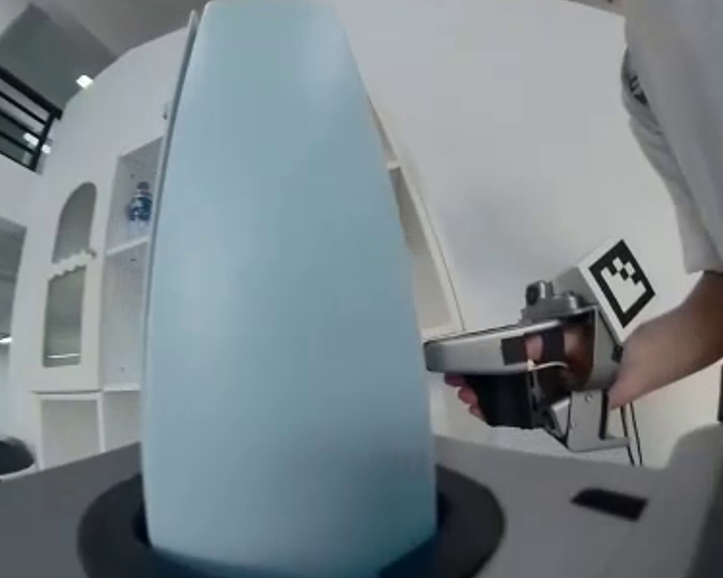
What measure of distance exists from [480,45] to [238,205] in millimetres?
1256

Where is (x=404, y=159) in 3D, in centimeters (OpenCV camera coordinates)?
(8.5, -23.0, 50.9)

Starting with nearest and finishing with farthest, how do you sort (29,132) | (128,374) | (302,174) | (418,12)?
1. (302,174)
2. (128,374)
3. (418,12)
4. (29,132)

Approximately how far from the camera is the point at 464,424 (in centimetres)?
53.3

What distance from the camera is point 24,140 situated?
1090 mm

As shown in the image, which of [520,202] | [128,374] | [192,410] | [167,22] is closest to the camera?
[192,410]

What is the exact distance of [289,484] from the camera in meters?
0.053

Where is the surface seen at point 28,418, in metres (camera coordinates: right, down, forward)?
(-1.433, 0.648, 0.714)

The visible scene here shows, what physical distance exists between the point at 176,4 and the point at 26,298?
12.291 feet

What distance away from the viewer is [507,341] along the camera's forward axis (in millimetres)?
210

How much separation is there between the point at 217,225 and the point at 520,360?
0.717 ft

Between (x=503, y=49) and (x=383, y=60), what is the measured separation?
43.9 cm

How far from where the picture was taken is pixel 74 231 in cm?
52.0

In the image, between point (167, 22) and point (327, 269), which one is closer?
point (327, 269)

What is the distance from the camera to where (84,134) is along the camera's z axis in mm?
1110

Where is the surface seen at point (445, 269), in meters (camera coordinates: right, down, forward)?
(0.132, -0.029, 0.468)

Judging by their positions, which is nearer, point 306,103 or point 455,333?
point 306,103

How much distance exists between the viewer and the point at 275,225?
6.7 centimetres

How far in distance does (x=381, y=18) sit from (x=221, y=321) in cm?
144.1

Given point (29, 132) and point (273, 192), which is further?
point (29, 132)

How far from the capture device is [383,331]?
6.9cm

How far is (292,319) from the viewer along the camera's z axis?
0.062 metres

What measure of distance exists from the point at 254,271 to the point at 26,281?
6.446 ft
